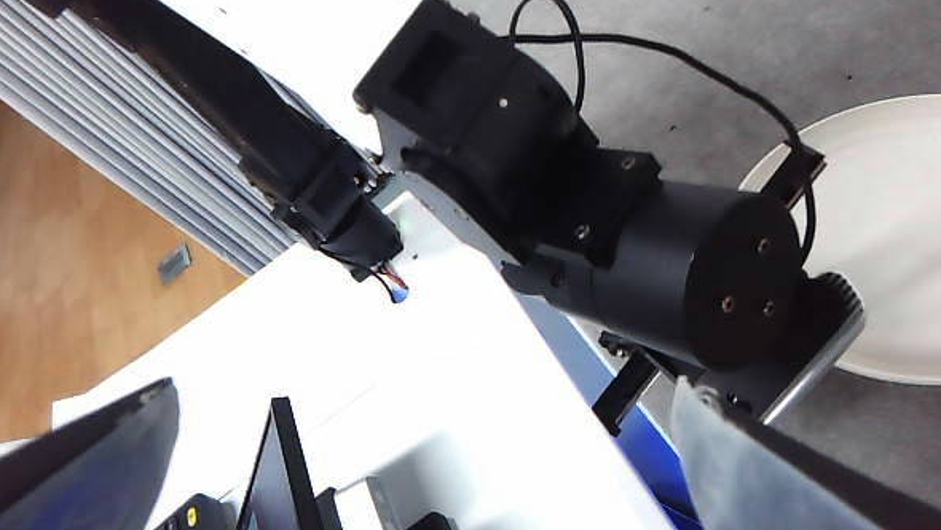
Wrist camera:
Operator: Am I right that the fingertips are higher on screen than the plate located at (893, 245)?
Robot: No.
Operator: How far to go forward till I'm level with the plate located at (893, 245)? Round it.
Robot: Roughly 29 cm.
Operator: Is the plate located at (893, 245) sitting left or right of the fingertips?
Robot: Confirmed: right.
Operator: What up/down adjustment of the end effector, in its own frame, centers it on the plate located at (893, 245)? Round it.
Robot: The gripper should go 8 cm down.
